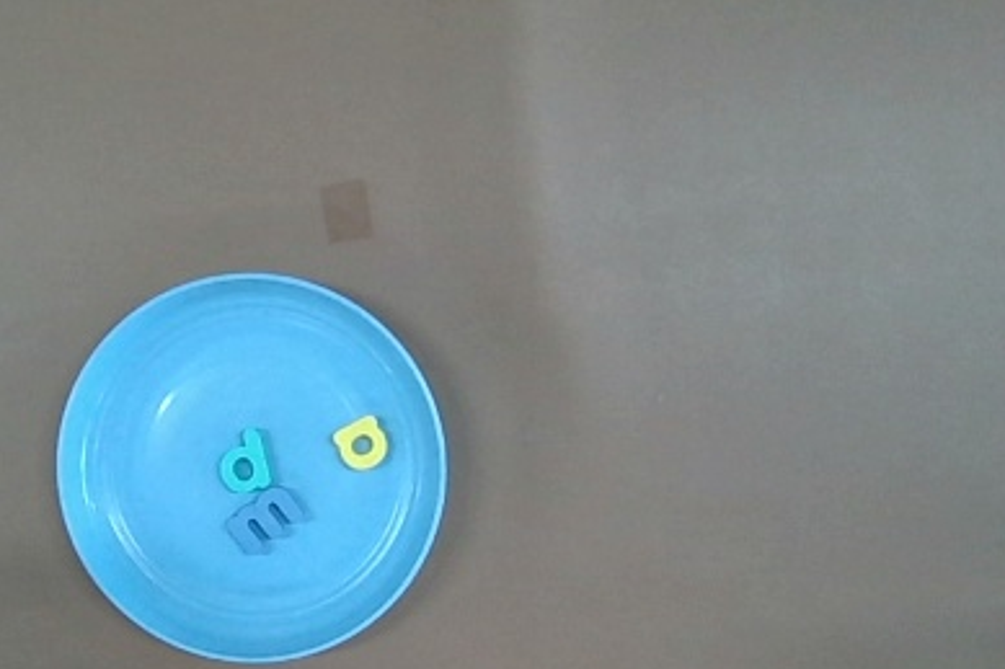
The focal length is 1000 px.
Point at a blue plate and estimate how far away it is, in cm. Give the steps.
Location: (251, 432)
Edge pixels: (58, 468), (445, 468)
Size in pixels = 445 − 58 = 387 px
Real size ≈ 19.7 cm
Depth = focal length × real size / size in pixels = 1000 × 19.7 / 387 = 50.9 cm
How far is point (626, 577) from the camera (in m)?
0.530
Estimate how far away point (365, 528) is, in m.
0.527
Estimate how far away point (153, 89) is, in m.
0.517
